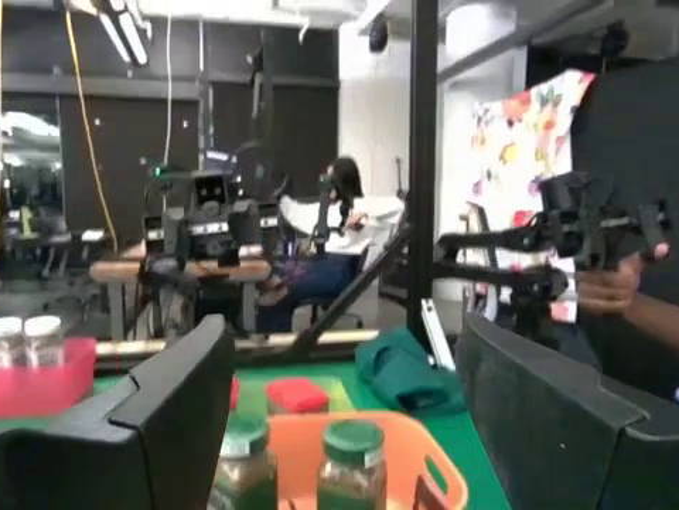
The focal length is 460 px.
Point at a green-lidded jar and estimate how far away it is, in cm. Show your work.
Location: (351, 472)
Edges: (323, 464), (385, 464)
Span in pixels = 385 - 323 = 62 px
Actual span ≈ 4.7 cm
Distance = focal length · actual span / span in pixels = 460 · 4.7 / 62 = 34.9 cm
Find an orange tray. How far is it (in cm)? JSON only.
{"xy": [427, 483], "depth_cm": 23.6}
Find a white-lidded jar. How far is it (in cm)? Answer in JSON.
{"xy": [44, 337], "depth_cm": 68.7}
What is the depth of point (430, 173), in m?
0.821
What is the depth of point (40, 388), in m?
0.637
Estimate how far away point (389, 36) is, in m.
3.927
